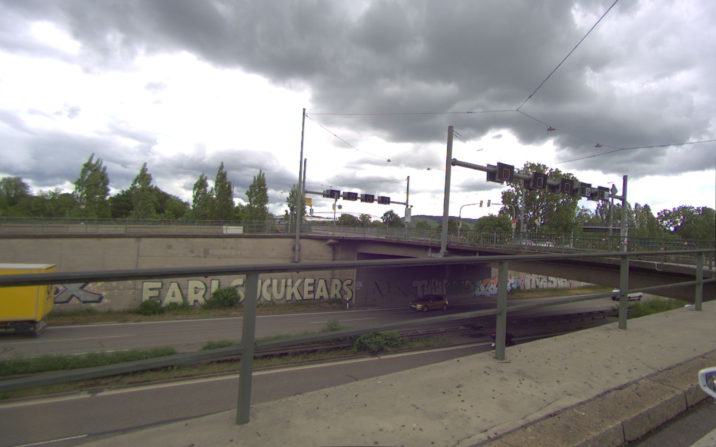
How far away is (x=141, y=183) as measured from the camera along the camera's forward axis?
3822cm

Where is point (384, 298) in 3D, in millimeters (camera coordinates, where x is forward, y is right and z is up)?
(40210, 2587, -7597)

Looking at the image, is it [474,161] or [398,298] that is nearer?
[474,161]

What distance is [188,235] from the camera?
30.7 meters

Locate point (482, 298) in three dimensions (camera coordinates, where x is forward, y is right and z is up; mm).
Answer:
(44549, 14757, -8447)

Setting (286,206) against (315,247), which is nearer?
(315,247)

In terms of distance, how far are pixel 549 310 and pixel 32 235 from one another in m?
45.0

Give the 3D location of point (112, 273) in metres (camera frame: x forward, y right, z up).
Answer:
(28.01, -18.98, -3.49)

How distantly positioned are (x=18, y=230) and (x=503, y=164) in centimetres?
3896

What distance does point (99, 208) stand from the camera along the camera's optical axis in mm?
41172

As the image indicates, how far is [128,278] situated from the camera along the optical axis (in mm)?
28535

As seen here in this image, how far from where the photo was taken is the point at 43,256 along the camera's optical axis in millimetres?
25972

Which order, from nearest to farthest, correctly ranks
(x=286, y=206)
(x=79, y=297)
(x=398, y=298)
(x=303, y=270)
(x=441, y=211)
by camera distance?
(x=441, y=211), (x=79, y=297), (x=303, y=270), (x=398, y=298), (x=286, y=206)

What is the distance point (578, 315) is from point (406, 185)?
3523cm

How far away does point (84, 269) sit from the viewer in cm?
2716

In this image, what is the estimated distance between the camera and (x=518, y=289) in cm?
5219

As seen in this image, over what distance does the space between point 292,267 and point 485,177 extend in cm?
1914

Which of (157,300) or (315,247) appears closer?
(157,300)

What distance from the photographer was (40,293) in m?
21.2

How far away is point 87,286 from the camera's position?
2725 centimetres

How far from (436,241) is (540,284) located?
39.2 m

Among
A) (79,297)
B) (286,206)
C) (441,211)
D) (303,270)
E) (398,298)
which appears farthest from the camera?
(286,206)

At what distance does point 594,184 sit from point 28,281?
43.9 meters
